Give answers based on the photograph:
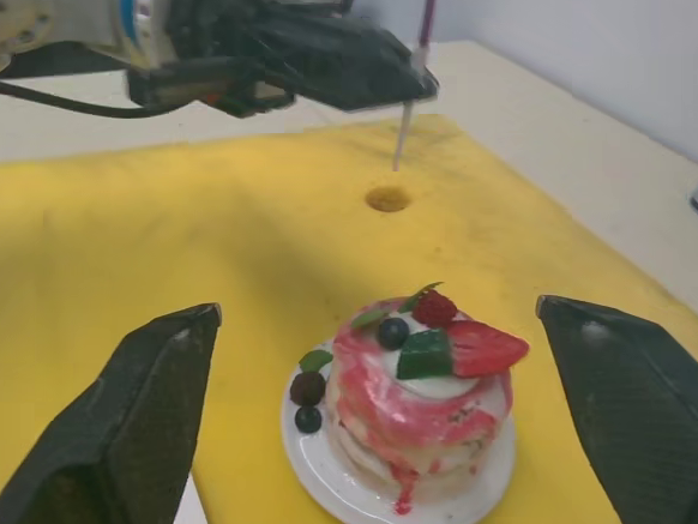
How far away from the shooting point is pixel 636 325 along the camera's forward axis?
0.252 feet

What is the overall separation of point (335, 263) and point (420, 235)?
0.260ft

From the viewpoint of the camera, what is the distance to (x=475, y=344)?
0.651 feet

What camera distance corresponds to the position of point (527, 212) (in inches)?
16.53

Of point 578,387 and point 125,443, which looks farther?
point 578,387

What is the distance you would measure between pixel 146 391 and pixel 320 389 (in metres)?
0.187

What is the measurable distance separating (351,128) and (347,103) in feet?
1.159

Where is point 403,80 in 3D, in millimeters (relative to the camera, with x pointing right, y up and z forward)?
(18, 60, 155)

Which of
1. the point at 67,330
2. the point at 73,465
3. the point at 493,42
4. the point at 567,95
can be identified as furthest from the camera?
the point at 493,42

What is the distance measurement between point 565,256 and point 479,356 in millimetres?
228

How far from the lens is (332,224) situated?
14.99 inches

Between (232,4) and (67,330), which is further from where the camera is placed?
(67,330)

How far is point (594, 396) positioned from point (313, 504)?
0.181m

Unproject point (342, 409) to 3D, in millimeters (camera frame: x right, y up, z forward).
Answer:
(-3, -67, 212)

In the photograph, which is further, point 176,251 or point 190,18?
point 176,251

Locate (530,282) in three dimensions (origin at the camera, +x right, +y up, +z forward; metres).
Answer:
(0.137, -0.016, 0.352)

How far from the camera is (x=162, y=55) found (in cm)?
19.1

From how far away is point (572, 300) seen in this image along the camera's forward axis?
9.4cm

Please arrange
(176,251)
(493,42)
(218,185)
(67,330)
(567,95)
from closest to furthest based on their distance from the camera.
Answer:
(67,330) < (176,251) < (218,185) < (567,95) < (493,42)

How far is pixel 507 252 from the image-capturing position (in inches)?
14.79

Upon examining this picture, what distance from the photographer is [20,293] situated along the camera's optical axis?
0.298 metres

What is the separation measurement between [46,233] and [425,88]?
31.5cm

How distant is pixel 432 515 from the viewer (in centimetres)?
21.2
